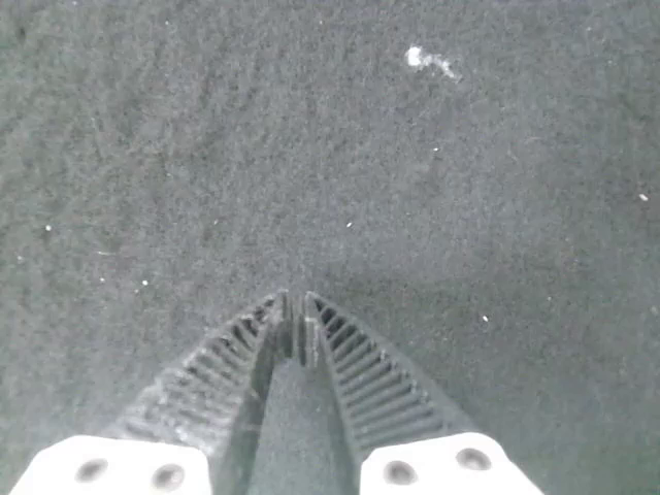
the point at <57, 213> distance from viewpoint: 5.4 in
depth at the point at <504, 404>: 5.3 in
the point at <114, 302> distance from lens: 5.2 in
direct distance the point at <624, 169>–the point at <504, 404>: 3.0 in
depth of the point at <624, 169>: 5.4 in
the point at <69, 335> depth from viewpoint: 5.2 in
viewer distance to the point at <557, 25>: 5.5 in
